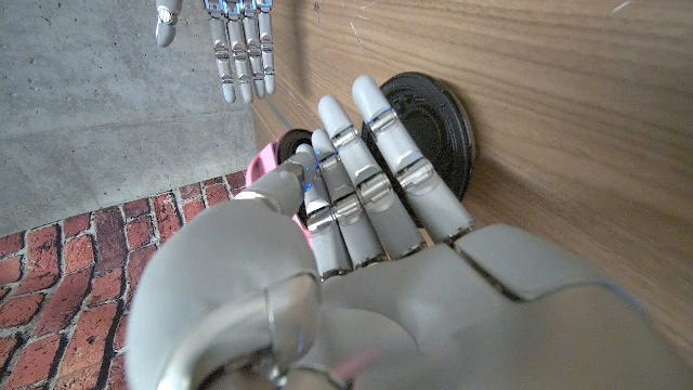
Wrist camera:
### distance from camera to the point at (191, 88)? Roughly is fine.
about 74 cm

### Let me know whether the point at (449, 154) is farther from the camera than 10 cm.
yes

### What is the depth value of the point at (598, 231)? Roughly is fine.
about 14 cm

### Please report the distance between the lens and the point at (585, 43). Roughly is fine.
about 13 cm

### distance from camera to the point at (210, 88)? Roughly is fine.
about 77 cm

